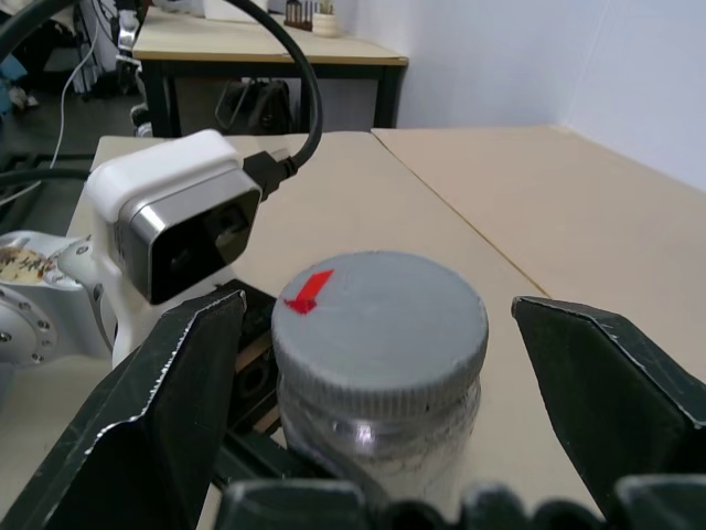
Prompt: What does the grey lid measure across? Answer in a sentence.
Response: From the image, the width of the grey lid is estimated at 4.3cm.

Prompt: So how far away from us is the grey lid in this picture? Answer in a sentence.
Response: The grey lid lies at roughly 8.4cm from the camera.

